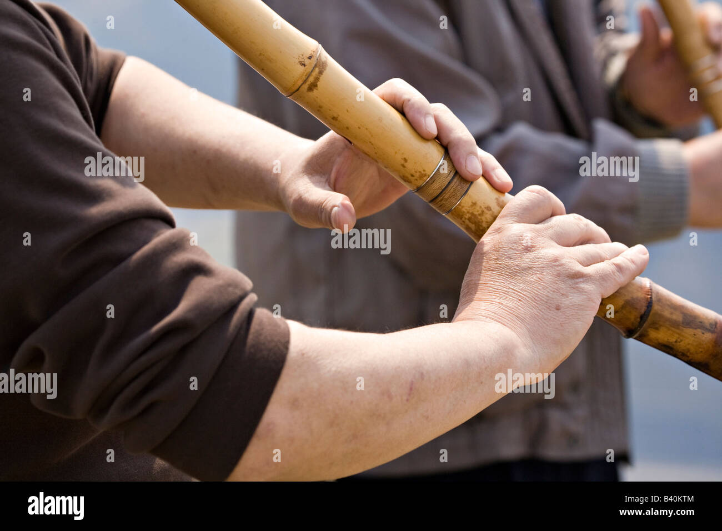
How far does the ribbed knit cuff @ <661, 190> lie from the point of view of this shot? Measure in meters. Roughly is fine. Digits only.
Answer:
0.98
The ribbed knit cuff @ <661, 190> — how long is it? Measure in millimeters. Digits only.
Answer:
90
